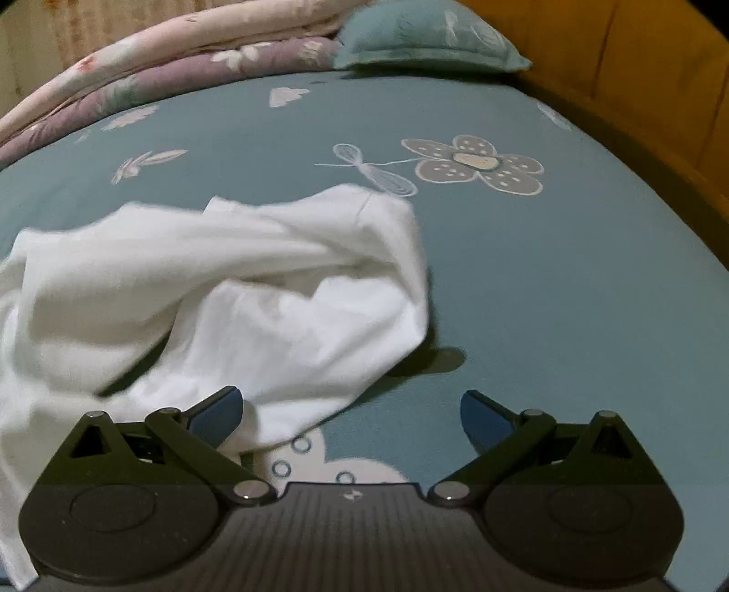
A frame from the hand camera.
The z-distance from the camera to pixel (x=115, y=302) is 118 mm.
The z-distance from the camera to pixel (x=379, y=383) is 159 mm.
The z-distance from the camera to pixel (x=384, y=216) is 145 mm.
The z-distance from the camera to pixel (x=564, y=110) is 474 mm.
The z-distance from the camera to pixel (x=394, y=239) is 141 mm.
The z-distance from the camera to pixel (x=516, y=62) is 547 mm.
